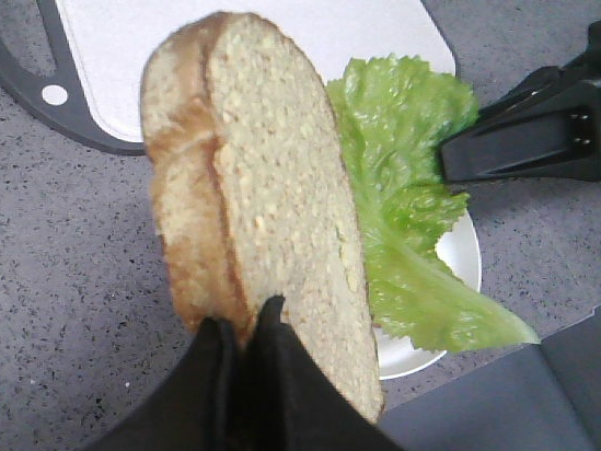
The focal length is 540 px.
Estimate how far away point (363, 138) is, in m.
0.280
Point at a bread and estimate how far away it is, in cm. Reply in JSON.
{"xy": [254, 208], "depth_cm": 12.8}
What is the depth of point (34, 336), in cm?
28.5
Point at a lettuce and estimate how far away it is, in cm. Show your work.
Pixel: (395, 106)
Edge pixels: (385, 58), (461, 350)
Span in pixels = sqrt((461 - 385)^2 + (350 - 58)^2) = 302 px
True span ≈ 15.1 cm
Depth = focal length * true span / span in pixels = 540 * 15.1 / 302 = 27.0 cm
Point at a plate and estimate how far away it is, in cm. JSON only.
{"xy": [459, 246], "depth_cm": 36.5}
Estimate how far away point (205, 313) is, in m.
0.121
